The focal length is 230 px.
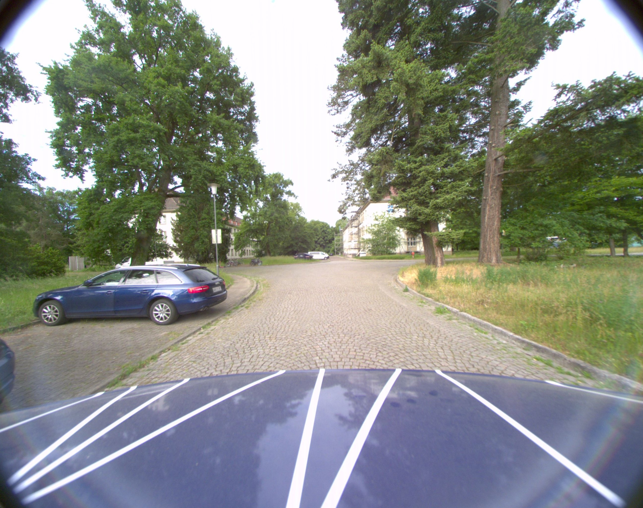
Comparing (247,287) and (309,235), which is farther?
(309,235)

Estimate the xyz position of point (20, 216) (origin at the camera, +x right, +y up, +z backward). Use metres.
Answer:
(-20.87, 2.76, -15.61)

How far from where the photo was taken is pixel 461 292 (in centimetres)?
711

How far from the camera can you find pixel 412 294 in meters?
8.43

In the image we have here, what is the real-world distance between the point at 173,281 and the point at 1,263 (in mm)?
24441

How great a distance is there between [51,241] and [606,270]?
3778 inches

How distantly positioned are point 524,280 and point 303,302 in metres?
7.53

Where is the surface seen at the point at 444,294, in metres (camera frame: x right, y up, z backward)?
(3.92, -1.23, -7.27)

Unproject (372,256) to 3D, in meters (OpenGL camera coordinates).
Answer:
(9.56, 0.06, -42.94)

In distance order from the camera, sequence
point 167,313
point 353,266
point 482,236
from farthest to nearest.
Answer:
point 353,266, point 482,236, point 167,313

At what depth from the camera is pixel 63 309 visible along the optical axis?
17.9 ft

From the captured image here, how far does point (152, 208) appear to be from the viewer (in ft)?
56.8

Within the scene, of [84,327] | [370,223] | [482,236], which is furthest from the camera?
[370,223]

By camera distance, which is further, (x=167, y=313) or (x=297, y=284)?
(x=297, y=284)

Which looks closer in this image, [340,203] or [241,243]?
[340,203]

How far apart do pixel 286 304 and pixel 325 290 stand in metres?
2.83

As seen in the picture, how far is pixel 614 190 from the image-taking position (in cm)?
1487

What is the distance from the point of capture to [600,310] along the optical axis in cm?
430

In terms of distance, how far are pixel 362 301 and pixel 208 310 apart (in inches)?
187

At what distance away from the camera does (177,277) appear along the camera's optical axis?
5.66 meters

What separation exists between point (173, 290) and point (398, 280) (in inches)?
411

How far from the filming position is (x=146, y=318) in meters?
5.34

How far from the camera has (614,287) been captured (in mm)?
6584
